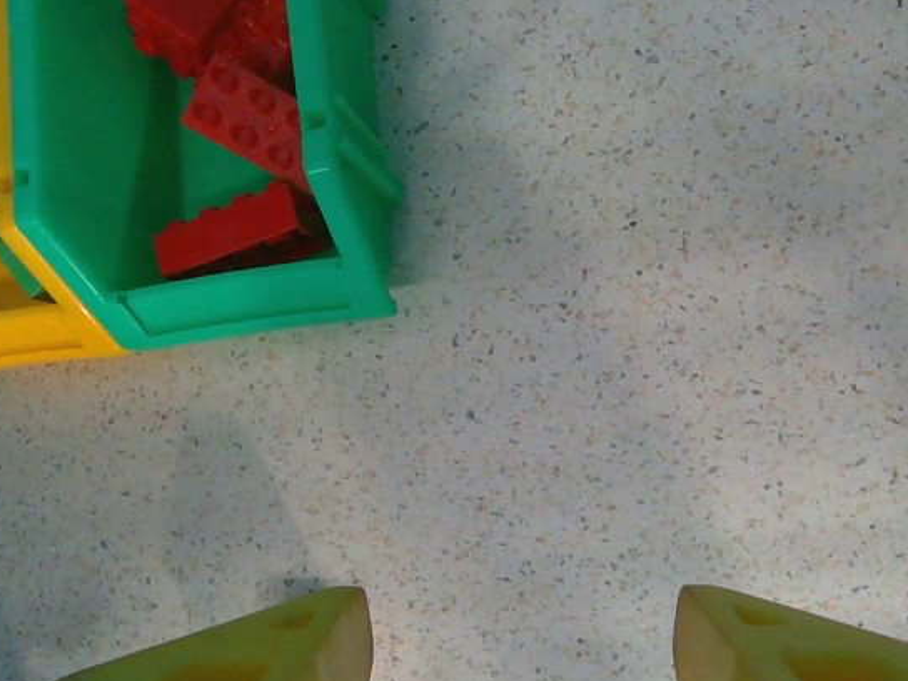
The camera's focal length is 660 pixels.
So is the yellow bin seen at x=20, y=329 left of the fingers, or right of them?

left

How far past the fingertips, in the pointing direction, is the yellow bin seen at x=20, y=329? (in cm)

18.4 cm

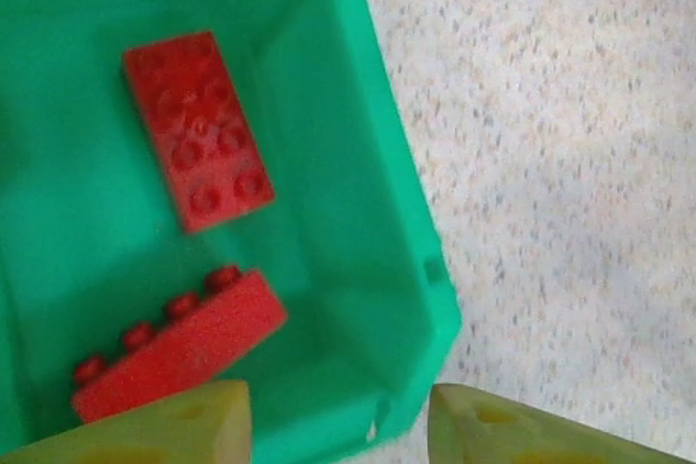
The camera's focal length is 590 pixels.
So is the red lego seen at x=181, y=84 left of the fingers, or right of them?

left

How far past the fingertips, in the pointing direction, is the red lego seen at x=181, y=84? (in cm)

12.4 cm

